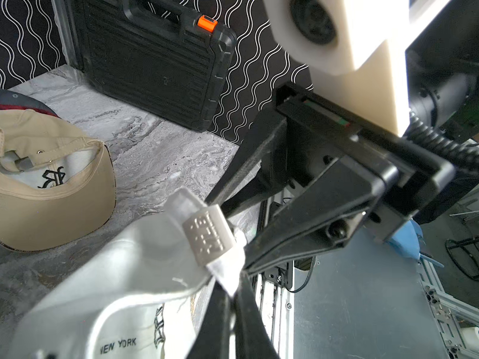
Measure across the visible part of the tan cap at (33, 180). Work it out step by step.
Physical size ≈ 23.0 cm
Opposite edges: (28, 110), (39, 249)
Size in pixels = √((39 - 28)² + (249 - 110)²) = 139 px
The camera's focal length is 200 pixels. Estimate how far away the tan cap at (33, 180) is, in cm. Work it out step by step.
Depth = focal length × physical size / size in pixels = 200 × 23.0 / 139 = 33.1 cm
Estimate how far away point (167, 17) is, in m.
0.45
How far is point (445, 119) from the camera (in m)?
0.14
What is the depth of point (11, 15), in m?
0.47
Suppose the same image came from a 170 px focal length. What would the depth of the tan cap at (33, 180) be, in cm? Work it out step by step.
Depth = focal length × physical size / size in pixels = 170 × 23.0 / 139 = 28.1 cm
